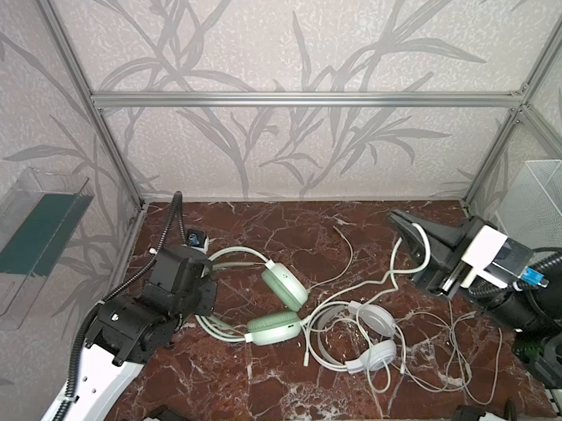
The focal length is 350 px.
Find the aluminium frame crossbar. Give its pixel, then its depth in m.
(489, 100), 0.965 m
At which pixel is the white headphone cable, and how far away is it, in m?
(432, 352), 0.893 m
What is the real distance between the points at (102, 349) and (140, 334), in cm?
4.9
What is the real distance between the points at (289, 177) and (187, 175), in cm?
35.5
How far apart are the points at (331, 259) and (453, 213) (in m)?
0.492
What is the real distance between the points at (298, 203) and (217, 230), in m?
0.301
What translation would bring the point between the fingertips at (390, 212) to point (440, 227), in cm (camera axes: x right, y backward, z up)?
4.9, 2.3, -1.9
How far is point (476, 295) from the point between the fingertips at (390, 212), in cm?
13.5
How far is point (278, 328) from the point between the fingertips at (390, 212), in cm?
33.1
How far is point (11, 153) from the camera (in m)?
0.719
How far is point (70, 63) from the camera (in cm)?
86.4
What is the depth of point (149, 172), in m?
1.174
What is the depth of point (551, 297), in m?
0.346
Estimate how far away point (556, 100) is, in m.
0.880
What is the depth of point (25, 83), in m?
0.757
